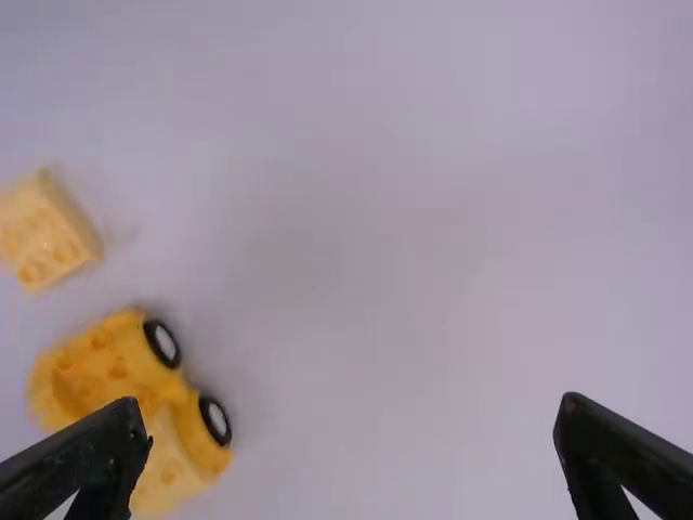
If you slide a sheet of paper down over the printed photo from its top edge, which of the yellow vehicle or the block at (49, 238) gets hidden first?
The block
If the picture loses rows of pixels from its top, does the yellow vehicle outlast the block at (49, 238)?
Yes
